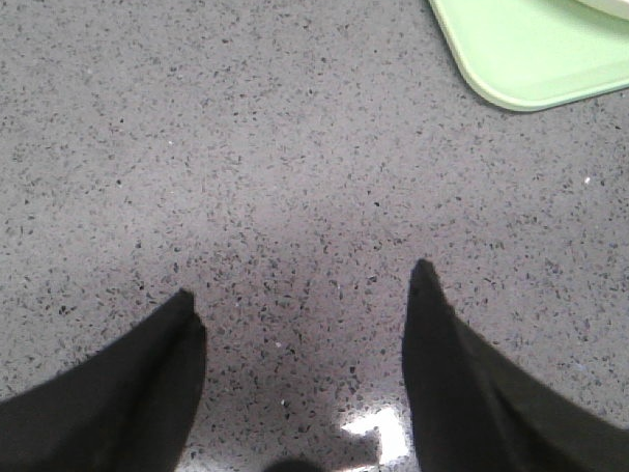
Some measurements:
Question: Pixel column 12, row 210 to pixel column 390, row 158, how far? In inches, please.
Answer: Best guess: 7.0 in.

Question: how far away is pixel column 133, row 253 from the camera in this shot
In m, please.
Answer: Roughly 0.231 m from the viewpoint.

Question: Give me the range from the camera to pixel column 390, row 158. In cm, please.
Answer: It's 25.5 cm away.

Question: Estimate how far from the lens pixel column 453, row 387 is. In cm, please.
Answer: Roughly 9.3 cm from the viewpoint.

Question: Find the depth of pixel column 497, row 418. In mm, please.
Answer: It's about 77 mm away.

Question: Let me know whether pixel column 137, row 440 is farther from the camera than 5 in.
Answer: nope

